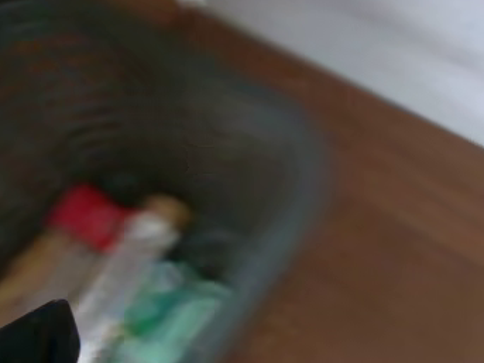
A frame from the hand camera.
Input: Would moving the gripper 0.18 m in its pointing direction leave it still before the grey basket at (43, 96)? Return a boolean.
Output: True
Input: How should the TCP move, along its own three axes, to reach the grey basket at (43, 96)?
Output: 0.230 m left, then 0.053 m down, then 0.310 m forward
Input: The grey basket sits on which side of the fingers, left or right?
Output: left
